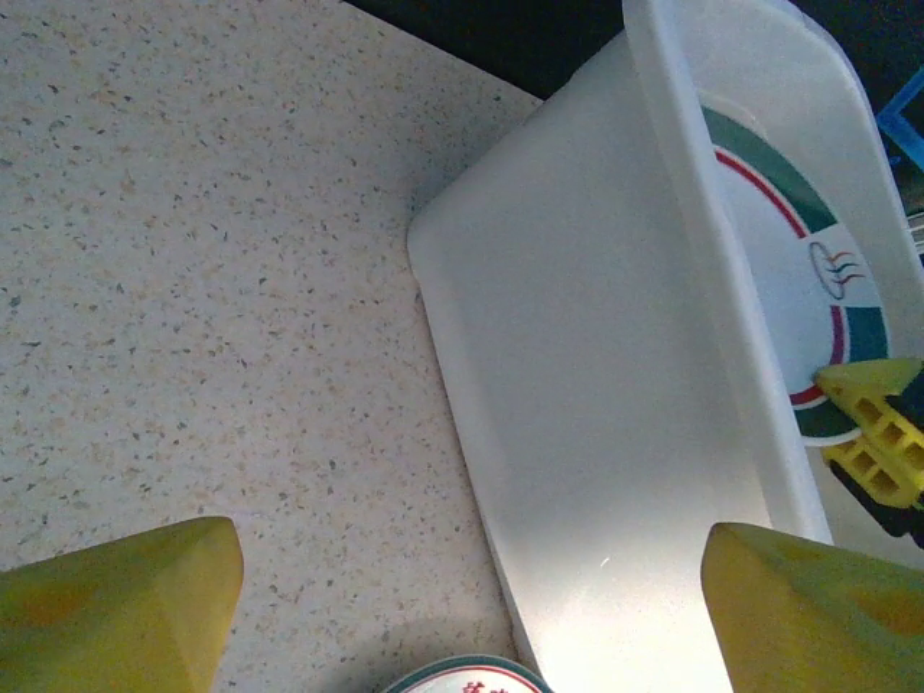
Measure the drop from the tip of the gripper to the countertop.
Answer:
17.1 cm
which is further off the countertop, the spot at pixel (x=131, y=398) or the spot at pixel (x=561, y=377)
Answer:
the spot at pixel (x=561, y=377)
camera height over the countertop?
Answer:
24.8 cm
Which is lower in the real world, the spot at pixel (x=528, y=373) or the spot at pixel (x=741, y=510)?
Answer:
the spot at pixel (x=528, y=373)
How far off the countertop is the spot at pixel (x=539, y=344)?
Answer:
8.3 cm
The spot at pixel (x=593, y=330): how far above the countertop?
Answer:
11.5 cm
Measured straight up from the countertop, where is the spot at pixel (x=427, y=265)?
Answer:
1.7 cm
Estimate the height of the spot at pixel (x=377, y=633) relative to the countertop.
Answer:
0.0 cm
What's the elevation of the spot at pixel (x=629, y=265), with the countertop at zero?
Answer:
13.9 cm
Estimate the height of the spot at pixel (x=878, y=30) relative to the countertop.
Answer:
17.6 cm
